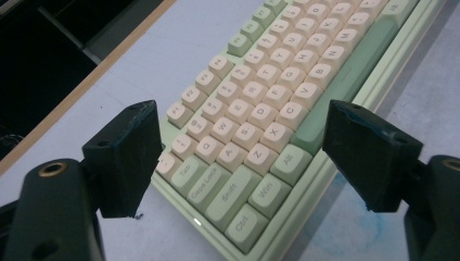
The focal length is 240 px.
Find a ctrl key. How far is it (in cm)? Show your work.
Pixel: (247, 225)
Edge pixels: (235, 243), (257, 212)
Size in the image = sqrt((257 - 235)^2 + (243 - 212)^2) = 38 px
Real size ≈ 2.1 cm
Distance = focal length * real size / size in the image = 240 * 2.1 / 38 = 13.3 cm
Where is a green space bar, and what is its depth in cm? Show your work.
Pixel: (344, 87)
Edge pixels: (335, 77), (356, 92)
Size in the image = sqrt((356 - 335)^2 + (92 - 77)^2) = 26 px
Real size ≈ 1.7 cm
Distance = focal length * real size / size in the image = 240 * 1.7 / 26 = 15.7 cm
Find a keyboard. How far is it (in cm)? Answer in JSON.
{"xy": [244, 173], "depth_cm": 14.9}
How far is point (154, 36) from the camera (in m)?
0.38
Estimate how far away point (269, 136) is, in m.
0.16
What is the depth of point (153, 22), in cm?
45.1
